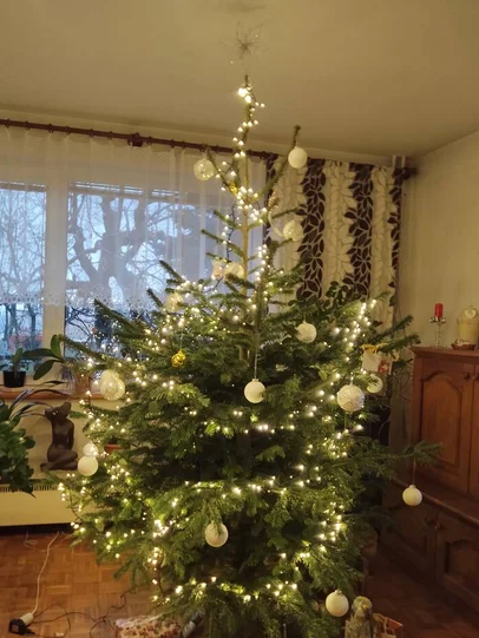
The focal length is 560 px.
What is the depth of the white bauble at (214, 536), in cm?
153.8
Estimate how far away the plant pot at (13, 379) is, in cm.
322.1
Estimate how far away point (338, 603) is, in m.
1.65
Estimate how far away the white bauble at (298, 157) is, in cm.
175.0
